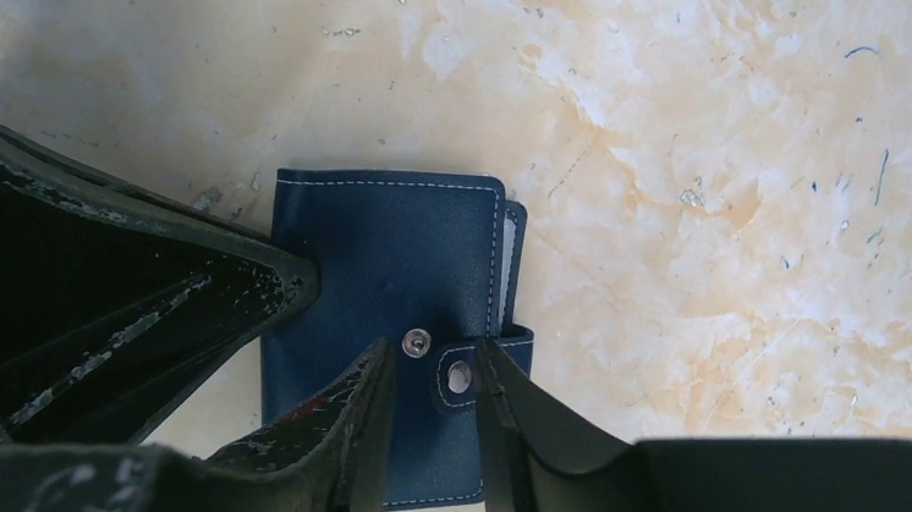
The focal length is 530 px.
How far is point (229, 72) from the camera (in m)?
0.15
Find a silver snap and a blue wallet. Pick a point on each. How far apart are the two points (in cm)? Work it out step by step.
Silver snap: at (416, 339), depth ~ 16.2 cm
Blue wallet: at (408, 237), depth ~ 15.6 cm
Difference in the image plane ~ 3.1 cm
Depth difference = 16.2 - 15.6 = 0.6 cm
Straight-line distance = sqrt(difference in the image plane**2 + depth difference**2) = sqrt(3.1**2 + 0.6**2) = 3.2 cm
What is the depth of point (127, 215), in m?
0.10
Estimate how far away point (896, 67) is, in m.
0.23
